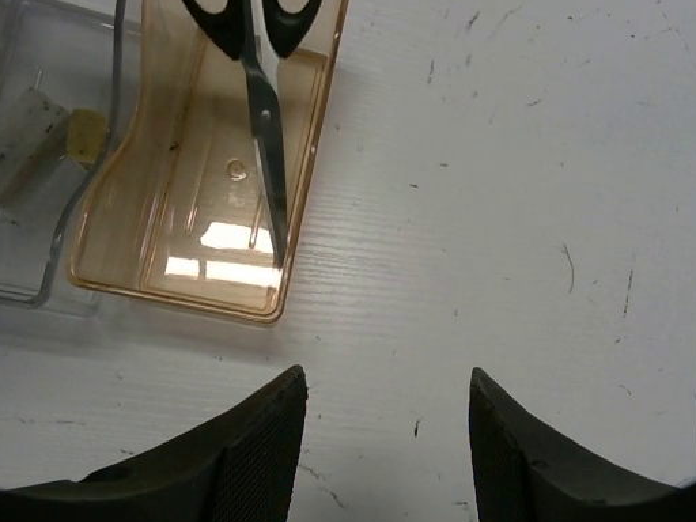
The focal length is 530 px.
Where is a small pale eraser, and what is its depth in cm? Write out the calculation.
Pixel: (86, 135)
Edge pixels: (82, 164), (90, 110)
Apparent span = √((90 - 82)² + (164 - 110)²) = 55 px
Real span ≈ 2.4 cm
Depth = focal length · real span / apparent span = 530 · 2.4 / 55 = 23.1 cm
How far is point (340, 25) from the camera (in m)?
0.290
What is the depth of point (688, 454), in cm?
31.5
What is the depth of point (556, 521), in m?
0.061
